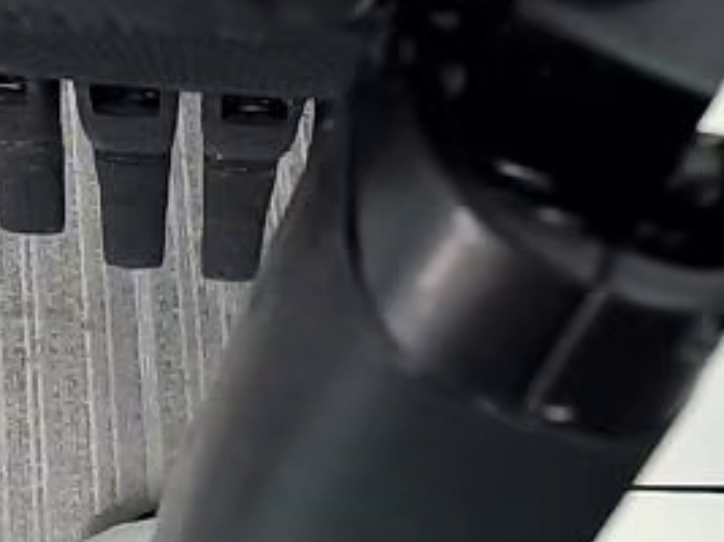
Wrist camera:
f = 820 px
Query: What is the direct line distance between the spot at pixel column 66, row 432 and the spot at pixel column 131, row 508 (cm)? Format: JSON
Result: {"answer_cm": 7.4}
Query: Is it the case that the spot at pixel column 196, row 535 is closer to the camera than the spot at pixel column 660, row 527? Format: JSON
Result: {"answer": true}
Query: Can you tell if the spot at pixel column 418, row 472 is more than 4 cm away from the camera? Format: JSON
Result: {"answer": true}
Query: I need to know if the spot at pixel column 131, row 508 is closer than 120 cm to the camera. Format: JSON
Result: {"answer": true}
